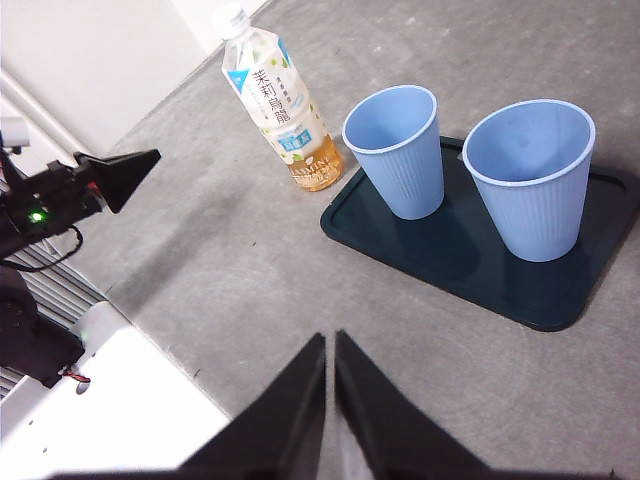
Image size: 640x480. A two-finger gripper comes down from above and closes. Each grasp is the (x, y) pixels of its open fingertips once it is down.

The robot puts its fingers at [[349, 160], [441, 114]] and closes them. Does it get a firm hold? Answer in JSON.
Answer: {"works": true}

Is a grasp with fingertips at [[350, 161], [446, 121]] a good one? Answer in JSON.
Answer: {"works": true}

